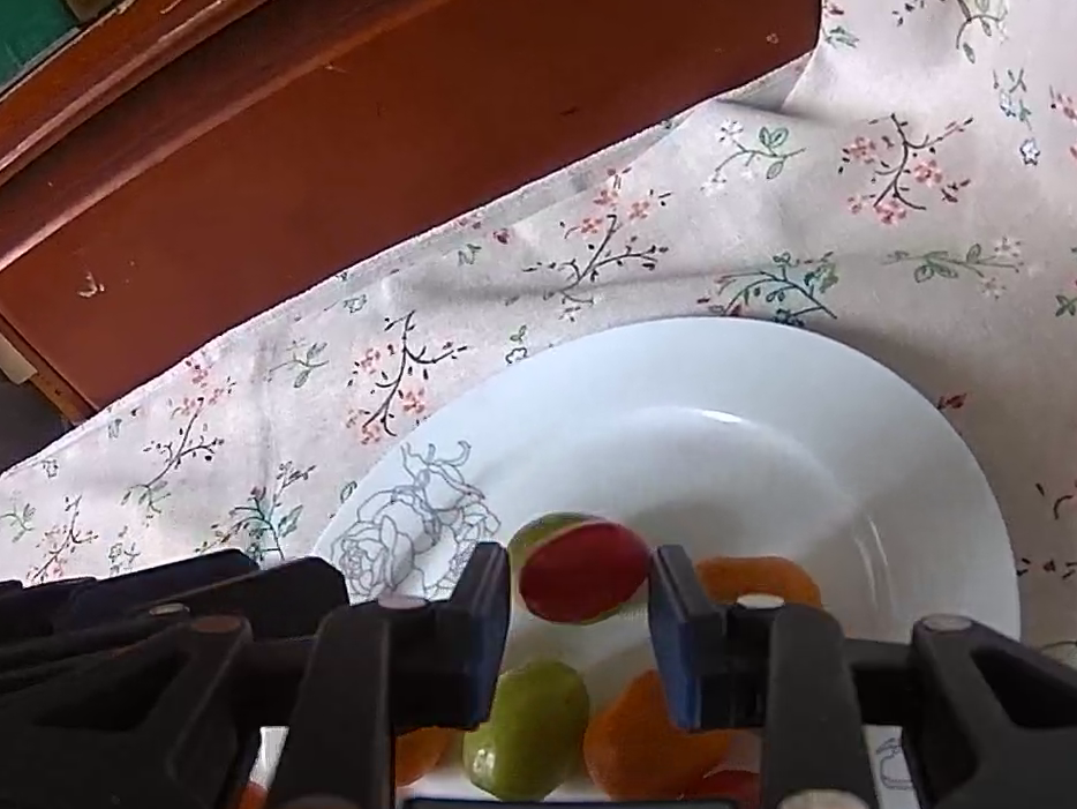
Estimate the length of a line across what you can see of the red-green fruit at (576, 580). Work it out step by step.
True size ≈ 2.8 cm
Edges: (575, 625), (580, 514)
Size in pixels = √((580 − 575)² + (625 − 514)²) = 111 px
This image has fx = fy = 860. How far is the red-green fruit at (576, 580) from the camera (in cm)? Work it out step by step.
Depth = focal length × true size / size in pixels = 860 × 2.8 / 111 = 21.7 cm
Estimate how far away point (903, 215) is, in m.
0.276
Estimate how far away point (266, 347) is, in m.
0.369
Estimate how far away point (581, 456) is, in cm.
26.1
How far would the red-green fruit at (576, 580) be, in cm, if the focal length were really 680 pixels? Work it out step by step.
Depth = focal length × true size / size in pixels = 680 × 2.8 / 111 = 17.2 cm
